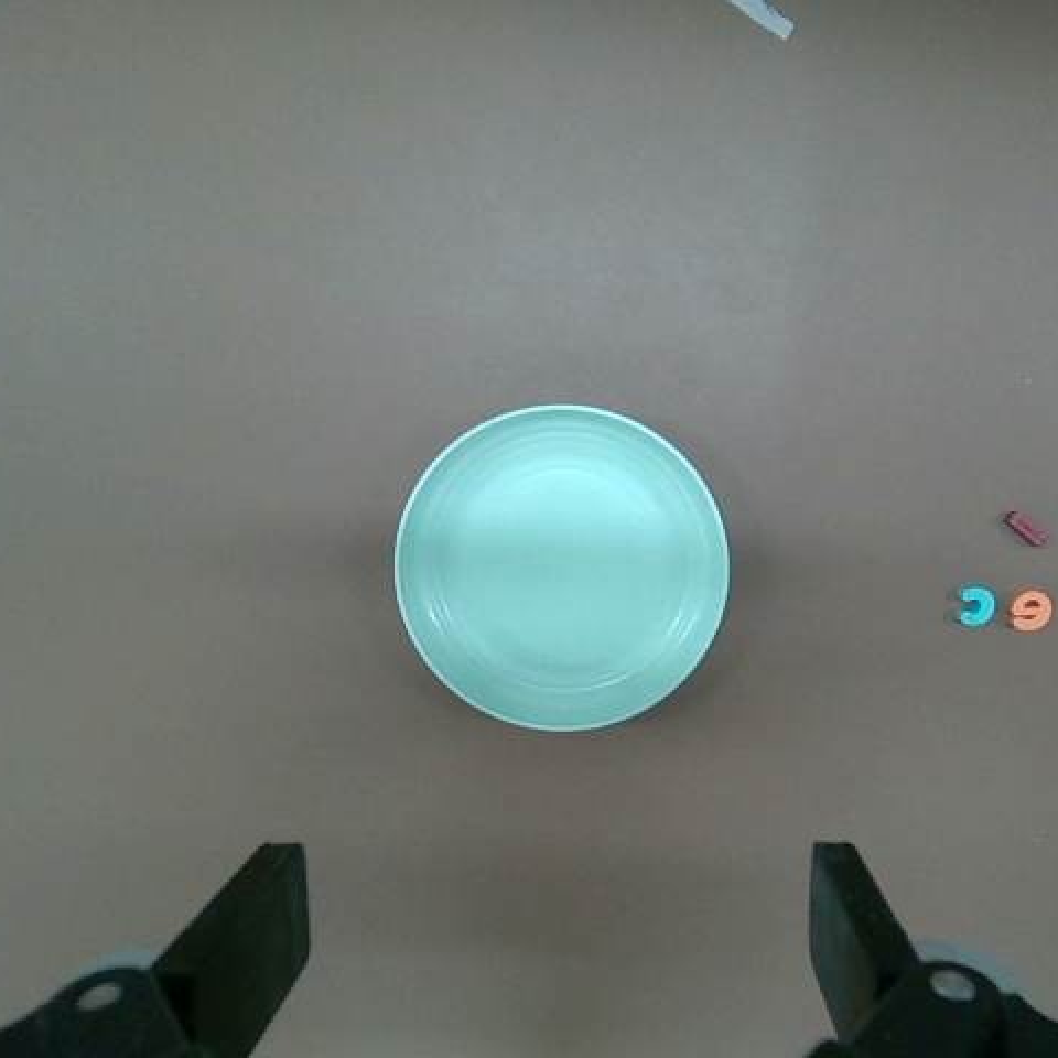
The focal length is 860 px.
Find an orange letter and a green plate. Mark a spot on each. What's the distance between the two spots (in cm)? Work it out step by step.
Orange letter: pixel (1032, 607), depth ~ 53.6 cm
Green plate: pixel (560, 563), depth ~ 52.7 cm
Offset in the image plane ~ 29.8 cm
Depth offset = 53.6 - 52.7 = 0.9 cm
Straight-line distance = sqrt(offset in the image plane**2 + depth offset**2) = sqrt(29.8**2 + 0.9**2) = 29.8 cm
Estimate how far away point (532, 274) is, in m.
0.502
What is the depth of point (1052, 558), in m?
0.535
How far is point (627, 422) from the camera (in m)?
0.493
